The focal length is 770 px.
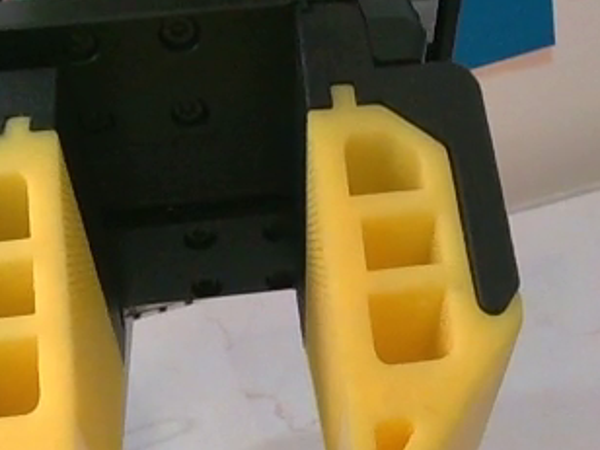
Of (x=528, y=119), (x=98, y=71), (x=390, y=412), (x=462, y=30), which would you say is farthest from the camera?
(x=528, y=119)

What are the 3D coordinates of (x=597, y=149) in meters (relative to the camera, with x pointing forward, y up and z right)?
(0.817, 0.078, 0.309)

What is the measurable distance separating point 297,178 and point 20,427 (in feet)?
0.239

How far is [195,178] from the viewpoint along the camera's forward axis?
14.4 cm

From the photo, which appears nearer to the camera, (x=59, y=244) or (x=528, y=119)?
(x=59, y=244)

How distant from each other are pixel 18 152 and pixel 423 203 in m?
0.059

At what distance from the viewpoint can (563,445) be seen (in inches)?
21.01

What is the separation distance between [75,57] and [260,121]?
3.3 cm

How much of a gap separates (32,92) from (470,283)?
0.236 feet

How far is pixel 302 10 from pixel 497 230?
0.158ft

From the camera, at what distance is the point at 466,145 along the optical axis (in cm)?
11.4

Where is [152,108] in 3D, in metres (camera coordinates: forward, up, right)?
(0.133, 0.020, -0.025)

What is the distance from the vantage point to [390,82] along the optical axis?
0.119 metres

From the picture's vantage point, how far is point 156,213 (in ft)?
0.488

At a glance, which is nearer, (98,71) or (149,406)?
(98,71)

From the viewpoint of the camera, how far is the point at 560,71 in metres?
0.763

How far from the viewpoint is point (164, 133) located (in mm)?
137

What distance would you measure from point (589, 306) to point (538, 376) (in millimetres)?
88

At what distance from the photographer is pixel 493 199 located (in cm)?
11.1

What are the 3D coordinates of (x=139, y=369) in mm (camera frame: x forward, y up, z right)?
(714, -137, -153)

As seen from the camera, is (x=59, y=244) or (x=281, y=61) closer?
(x=59, y=244)

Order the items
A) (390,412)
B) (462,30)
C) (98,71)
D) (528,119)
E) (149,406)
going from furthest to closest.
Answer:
(528,119) → (462,30) → (149,406) → (98,71) → (390,412)

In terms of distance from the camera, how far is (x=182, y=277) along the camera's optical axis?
0.157m
